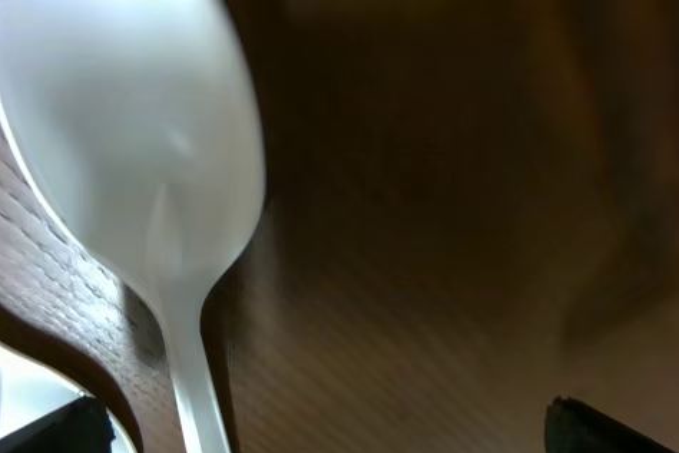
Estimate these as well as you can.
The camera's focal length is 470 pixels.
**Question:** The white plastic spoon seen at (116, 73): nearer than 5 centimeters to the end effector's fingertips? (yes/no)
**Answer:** No.

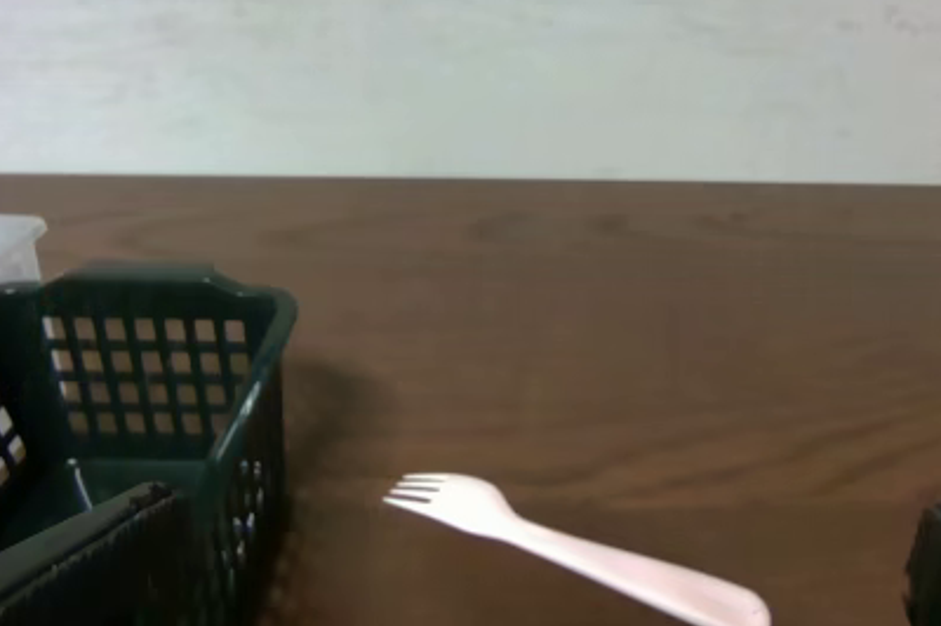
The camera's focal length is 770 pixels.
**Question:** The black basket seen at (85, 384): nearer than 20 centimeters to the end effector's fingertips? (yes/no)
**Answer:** No.

